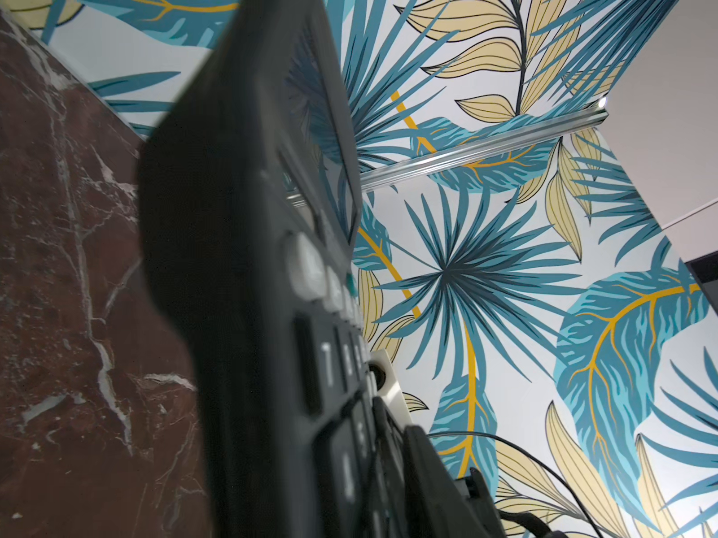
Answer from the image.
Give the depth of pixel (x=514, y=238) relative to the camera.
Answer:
about 68 cm
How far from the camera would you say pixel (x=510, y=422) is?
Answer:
about 58 cm
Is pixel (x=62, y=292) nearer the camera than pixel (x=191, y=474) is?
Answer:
yes
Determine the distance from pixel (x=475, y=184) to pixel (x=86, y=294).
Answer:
about 74 cm
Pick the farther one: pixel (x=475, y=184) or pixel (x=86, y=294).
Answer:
pixel (x=475, y=184)
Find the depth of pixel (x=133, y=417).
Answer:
about 32 cm
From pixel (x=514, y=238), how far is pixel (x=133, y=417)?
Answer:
about 73 cm
